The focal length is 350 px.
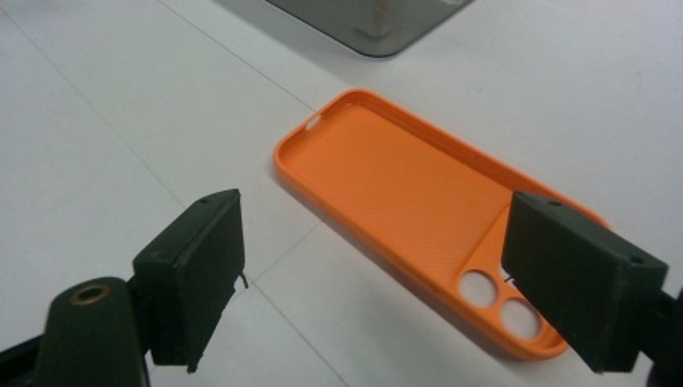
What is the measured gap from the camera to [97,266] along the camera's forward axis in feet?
0.516

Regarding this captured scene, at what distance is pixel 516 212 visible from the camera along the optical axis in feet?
0.300

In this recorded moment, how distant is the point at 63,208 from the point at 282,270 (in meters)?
0.117

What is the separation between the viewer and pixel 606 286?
0.066m

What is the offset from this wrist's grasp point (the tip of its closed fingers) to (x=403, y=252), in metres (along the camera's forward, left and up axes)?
(0.046, -0.020, -0.018)

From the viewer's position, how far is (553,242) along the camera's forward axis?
0.079 meters

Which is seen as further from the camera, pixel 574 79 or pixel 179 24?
pixel 179 24

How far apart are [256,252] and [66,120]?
151 mm

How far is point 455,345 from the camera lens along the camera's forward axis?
13.8cm

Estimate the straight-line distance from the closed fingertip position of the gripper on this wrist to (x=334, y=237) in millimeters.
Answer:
55

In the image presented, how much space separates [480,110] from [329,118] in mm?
92

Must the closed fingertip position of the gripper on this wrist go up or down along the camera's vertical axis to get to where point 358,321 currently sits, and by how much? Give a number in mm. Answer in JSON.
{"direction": "down", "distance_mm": 44}

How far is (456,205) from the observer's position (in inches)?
6.78

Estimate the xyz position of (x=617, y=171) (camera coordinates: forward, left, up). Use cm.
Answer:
(18.6, -14.9, 1.2)

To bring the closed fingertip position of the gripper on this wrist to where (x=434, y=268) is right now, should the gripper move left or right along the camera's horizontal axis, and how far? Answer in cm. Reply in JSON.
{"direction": "right", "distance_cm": 3.3}

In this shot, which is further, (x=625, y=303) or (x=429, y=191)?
(x=429, y=191)

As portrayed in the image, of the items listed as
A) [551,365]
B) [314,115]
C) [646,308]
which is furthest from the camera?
[314,115]

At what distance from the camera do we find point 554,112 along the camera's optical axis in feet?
0.693

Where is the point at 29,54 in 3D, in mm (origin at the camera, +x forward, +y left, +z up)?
(240, 214, 97)

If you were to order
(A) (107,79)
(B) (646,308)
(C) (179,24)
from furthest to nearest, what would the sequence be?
(C) (179,24)
(A) (107,79)
(B) (646,308)

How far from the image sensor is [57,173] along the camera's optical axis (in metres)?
0.186

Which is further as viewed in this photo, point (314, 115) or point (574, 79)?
point (574, 79)

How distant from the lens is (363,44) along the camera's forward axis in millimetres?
240

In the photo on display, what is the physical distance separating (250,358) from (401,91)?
0.561ft

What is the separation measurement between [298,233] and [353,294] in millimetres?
39

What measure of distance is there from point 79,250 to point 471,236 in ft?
0.600

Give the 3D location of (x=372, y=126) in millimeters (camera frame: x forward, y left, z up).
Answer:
(202, -19, 39)
